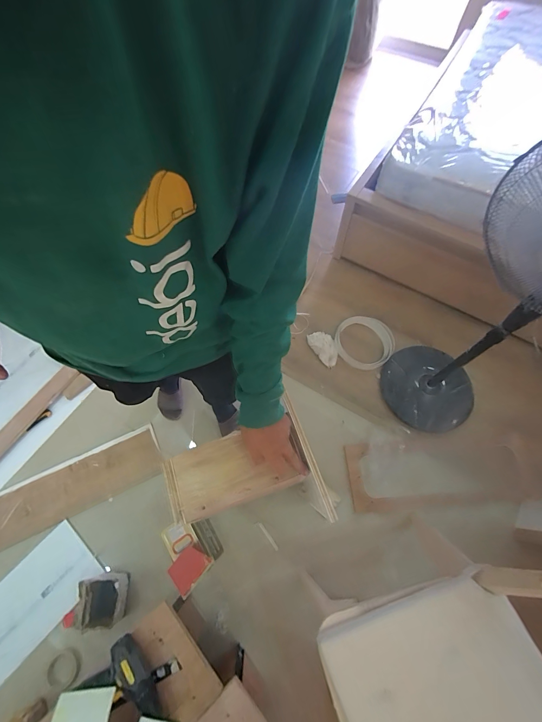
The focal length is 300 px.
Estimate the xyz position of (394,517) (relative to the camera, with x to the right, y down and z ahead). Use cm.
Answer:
(43.0, 54.3, 104.7)

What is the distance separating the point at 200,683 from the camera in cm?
72.3

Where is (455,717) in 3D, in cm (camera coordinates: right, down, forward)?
(34.3, 66.4, 56.0)

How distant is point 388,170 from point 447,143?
217mm

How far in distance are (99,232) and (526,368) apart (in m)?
1.637

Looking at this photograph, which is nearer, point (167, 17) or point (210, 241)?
point (167, 17)

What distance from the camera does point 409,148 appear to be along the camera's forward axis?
1.103 m

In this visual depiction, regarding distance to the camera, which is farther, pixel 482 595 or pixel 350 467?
pixel 350 467

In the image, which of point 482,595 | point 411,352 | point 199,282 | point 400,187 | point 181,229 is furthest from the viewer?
point 411,352

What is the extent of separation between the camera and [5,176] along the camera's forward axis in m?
0.181

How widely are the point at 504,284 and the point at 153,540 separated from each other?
1.341 m

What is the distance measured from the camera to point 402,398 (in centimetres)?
126.1

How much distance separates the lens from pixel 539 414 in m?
1.205

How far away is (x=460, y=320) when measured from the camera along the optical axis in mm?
1382

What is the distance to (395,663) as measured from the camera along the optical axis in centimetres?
60.2

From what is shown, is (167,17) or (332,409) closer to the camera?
(167,17)

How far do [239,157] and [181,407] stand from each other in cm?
117.9

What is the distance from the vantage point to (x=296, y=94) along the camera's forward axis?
0.175m

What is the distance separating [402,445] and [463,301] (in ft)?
2.333

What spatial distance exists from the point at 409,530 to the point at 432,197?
121.3cm

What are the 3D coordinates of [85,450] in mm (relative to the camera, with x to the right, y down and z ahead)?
(-739, 357, 1198)

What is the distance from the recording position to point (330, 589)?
3.102ft

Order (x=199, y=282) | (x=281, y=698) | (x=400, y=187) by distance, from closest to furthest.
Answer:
1. (x=199, y=282)
2. (x=281, y=698)
3. (x=400, y=187)
